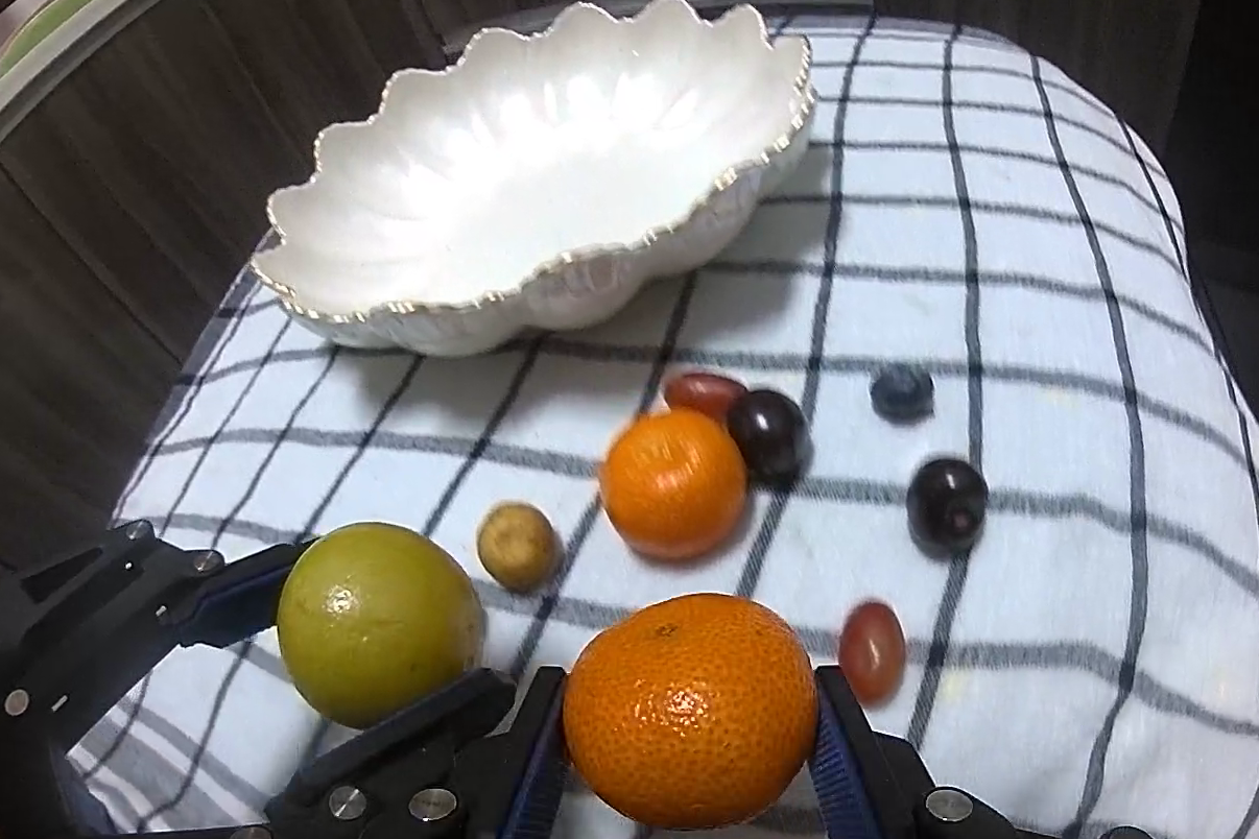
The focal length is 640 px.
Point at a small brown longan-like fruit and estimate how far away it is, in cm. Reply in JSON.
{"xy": [519, 545], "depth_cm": 19.5}
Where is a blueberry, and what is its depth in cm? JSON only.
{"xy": [902, 393], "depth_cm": 20.2}
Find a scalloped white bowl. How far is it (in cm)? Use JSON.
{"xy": [367, 209], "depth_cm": 30.7}
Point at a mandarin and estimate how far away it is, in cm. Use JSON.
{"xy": [691, 710], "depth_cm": 9.3}
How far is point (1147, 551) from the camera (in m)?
0.16
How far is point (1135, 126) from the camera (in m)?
0.58
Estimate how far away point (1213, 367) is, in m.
0.19
